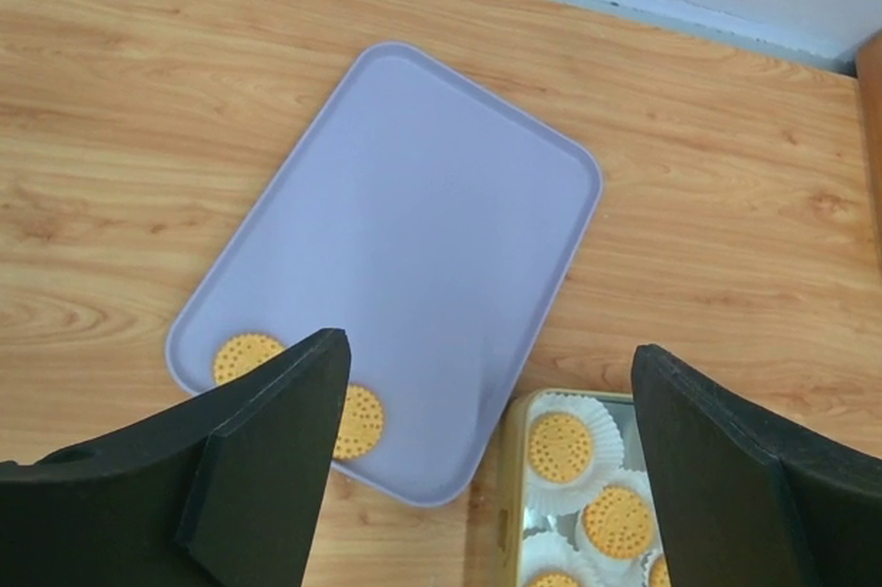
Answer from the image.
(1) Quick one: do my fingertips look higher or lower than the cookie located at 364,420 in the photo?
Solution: Higher
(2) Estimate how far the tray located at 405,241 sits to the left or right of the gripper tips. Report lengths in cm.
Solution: Left 6.7 cm
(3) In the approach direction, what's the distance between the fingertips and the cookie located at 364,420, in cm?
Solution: 10.5 cm
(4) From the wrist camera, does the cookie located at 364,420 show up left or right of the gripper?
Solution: Left
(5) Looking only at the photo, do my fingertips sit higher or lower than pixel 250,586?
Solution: Higher
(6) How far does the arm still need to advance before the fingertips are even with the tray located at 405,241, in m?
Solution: 0.231 m
